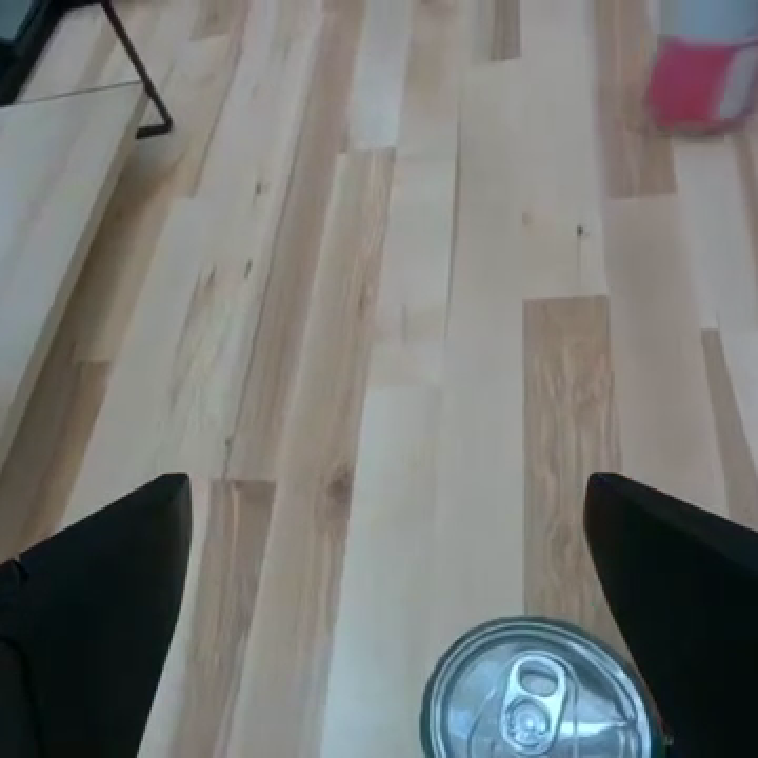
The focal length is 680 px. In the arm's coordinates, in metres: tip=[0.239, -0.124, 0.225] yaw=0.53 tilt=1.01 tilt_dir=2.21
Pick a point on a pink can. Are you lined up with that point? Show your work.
Pink can: at (721, 32)
Where the gripper would land if it went straight down: (430, 676)
Error right in the image ≈ 0.186 m
Error up in the image ≈ 0.323 m
Image right, in the arm's axes = (cos(yaw), sin(yaw)) = (cos(0.53), sin(0.53)) = (0.863, 0.506)
Image up, in the arm's axes = (-sin(yaw), cos(yaw)) = (-0.506, 0.863)
Move = error right × image right + error up × image up = 0.186 × (0.863, 0.506) + 0.323 × (-0.506, 0.863) = (-0.003, 0.373) m
Goal = tip + move = (0.239, -0.124) + (-0.003, 0.373) = (0.236, 0.249) m
Length of the move = √((-0.003)² + 0.373²) = 0.373 m
Lined up (within 0.02 m)? 0.373 ≥ 0.02, so no
